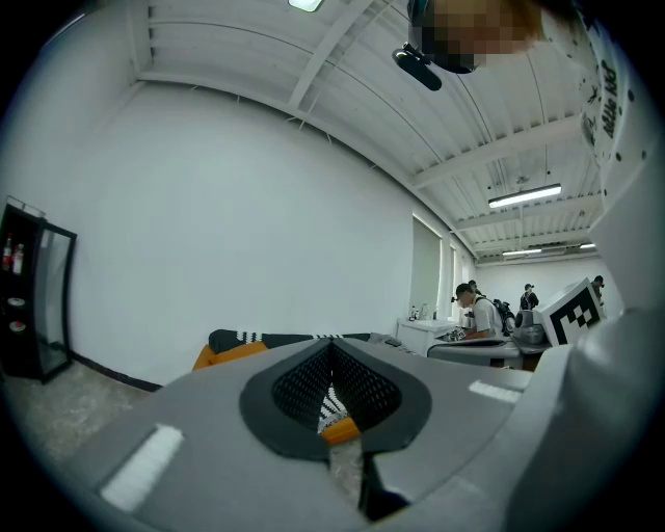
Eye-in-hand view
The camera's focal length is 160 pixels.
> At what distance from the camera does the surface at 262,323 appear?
1.06 meters
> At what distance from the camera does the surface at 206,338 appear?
0.83 meters
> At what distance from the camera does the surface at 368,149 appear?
1.59 meters
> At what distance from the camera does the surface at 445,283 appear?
3.02 meters
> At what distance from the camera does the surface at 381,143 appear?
1.61 meters
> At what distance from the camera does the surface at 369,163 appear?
1.85 meters
